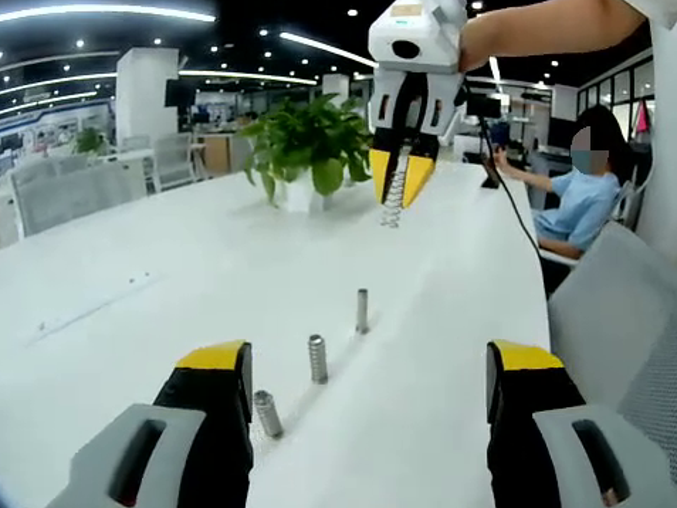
3D dist the spot at pixel column 469, row 33 to the spot at pixel column 254, row 317 (centimeters): 41.7
the spot at pixel column 186, row 21 camera range (centimeters): 333.1
the spot at pixel column 469, row 33 depth (centimeters): 21.4
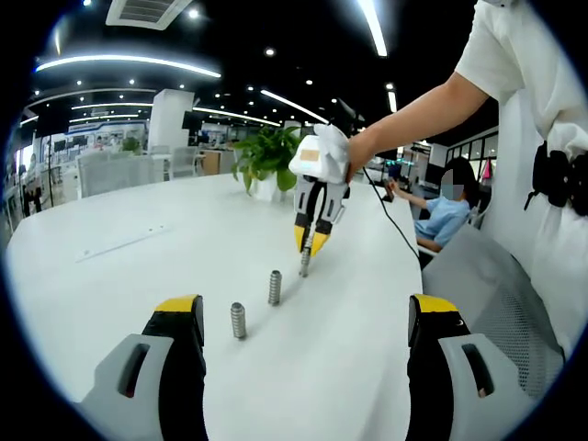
3D dist the spot at pixel column 463, row 236 to the spot at pixel column 405, row 341 (centimeters): 26.2
the spot at pixel column 338, row 158 camera range (centimeters): 23.6
the spot at pixel column 188, row 89 depth (centimeters): 411.0
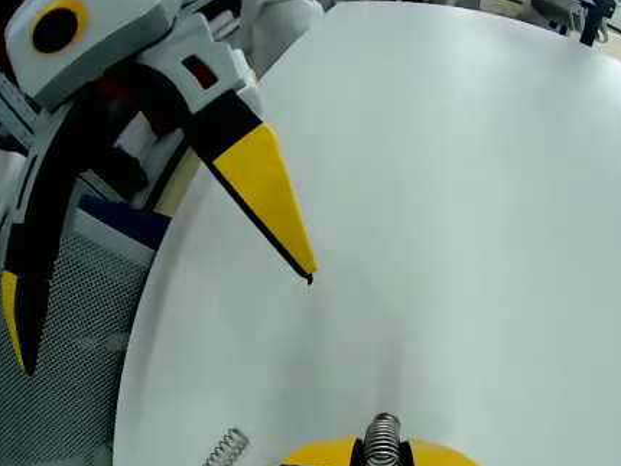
3D dist the spot at pixel column 490, row 264 to the spot at pixel column 498, row 413 (centimeters): 10.1
the spot at pixel column 371, row 104 camera range (centimeters): 28.6
the spot at pixel column 241, row 338 depth (centimeters): 20.3
